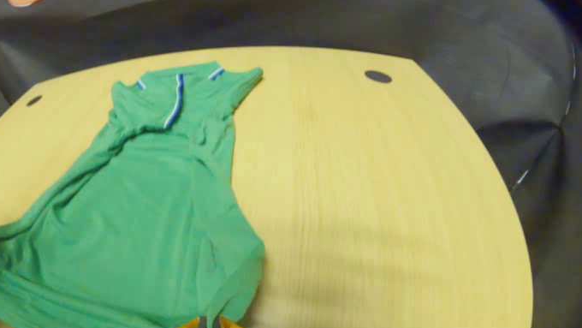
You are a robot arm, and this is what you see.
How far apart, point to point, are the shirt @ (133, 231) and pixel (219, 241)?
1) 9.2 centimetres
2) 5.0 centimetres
1)
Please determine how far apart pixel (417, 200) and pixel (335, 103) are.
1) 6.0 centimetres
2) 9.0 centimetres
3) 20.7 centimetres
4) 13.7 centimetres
3)
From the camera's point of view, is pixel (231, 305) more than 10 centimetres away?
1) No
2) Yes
2)
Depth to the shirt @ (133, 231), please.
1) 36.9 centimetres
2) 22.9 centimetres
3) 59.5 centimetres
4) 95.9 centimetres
2)
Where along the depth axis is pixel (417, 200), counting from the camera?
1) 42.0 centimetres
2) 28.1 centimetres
2)
